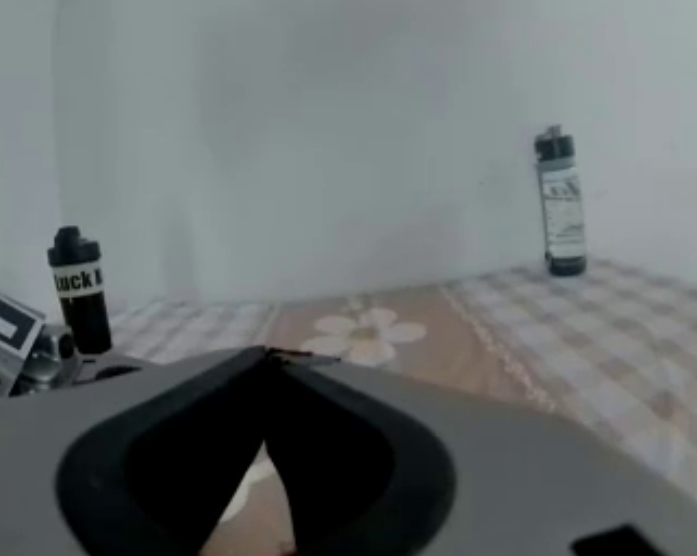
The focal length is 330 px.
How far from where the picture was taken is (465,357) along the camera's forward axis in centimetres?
40.5

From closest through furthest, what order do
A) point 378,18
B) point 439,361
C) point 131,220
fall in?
point 439,361 < point 378,18 < point 131,220

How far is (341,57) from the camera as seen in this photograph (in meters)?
0.56

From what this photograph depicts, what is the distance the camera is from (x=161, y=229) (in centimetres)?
64.5

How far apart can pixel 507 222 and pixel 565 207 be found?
12.6 cm

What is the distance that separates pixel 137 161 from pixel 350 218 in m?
0.50

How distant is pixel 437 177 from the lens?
0.63 metres

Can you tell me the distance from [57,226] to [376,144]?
2.658 feet

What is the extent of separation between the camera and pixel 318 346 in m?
0.48

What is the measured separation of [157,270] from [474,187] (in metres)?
0.70

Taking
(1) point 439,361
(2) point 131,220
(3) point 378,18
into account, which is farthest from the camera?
(2) point 131,220

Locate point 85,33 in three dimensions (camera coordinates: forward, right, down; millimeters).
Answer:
(506, -667, -610)

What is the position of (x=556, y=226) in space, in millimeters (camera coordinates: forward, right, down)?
(572, 379, -73)

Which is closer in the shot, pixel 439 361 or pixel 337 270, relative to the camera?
pixel 439 361

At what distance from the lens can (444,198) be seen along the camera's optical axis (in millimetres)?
645

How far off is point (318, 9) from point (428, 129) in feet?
1.13

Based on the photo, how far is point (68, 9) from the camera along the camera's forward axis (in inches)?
18.88

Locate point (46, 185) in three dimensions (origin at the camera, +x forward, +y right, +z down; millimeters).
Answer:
(574, -745, -189)

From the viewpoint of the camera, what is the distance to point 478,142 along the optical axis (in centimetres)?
61.9

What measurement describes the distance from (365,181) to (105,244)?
0.63m

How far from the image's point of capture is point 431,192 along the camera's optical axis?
640mm
